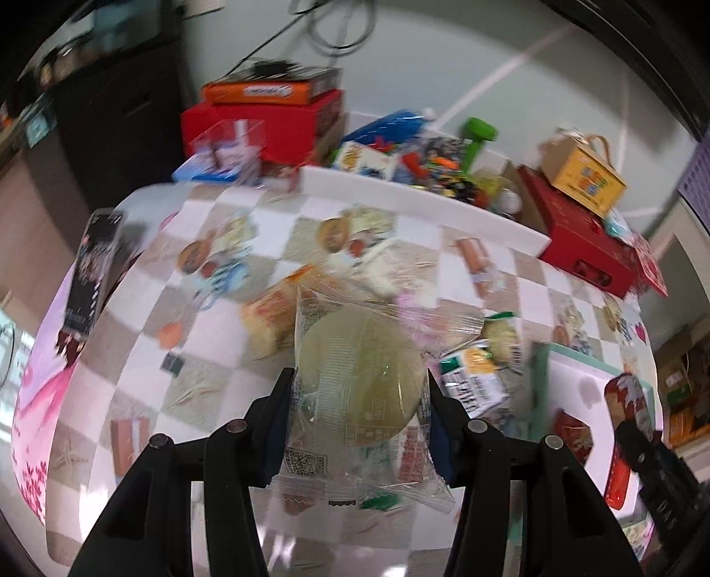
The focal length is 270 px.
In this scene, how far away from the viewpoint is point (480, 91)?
1.358 feet

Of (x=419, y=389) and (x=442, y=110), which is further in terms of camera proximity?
(x=442, y=110)

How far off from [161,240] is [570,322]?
582 mm

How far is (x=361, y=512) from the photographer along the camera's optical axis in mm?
178

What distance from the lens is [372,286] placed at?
0.279 m

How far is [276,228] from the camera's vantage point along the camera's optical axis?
1.036 ft

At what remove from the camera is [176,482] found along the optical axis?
2.07 inches

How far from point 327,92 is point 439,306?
478 mm

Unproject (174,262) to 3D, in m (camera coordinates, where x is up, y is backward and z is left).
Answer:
(0.052, -0.277, 0.218)

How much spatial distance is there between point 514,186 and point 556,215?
0.342 ft

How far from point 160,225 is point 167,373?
0.762 feet

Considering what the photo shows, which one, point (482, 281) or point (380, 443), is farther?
point (482, 281)

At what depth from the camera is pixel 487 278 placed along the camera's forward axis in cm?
32.4

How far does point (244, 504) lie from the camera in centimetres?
4.6

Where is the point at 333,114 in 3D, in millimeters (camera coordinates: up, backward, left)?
(406, -479, 42)

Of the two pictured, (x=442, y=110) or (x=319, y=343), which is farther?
(x=442, y=110)

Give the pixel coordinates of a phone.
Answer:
(92, 271)

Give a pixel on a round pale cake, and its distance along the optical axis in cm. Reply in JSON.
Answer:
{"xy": [356, 377], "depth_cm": 9.4}

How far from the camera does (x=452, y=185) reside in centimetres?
47.8
